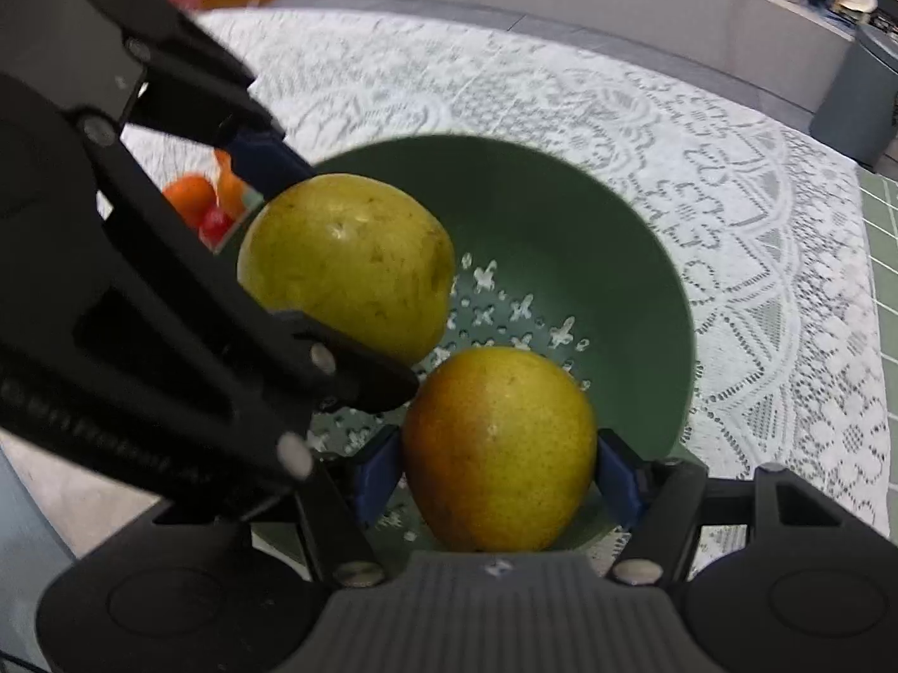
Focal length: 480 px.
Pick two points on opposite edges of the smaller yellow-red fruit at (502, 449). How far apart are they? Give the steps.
Physical span ~ 5.1 cm
Opposite edges: (404, 449), (596, 449)
Span in the image = 596 - 404 = 192 px
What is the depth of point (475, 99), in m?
0.364
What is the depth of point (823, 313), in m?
0.270
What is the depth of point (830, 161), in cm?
36.0
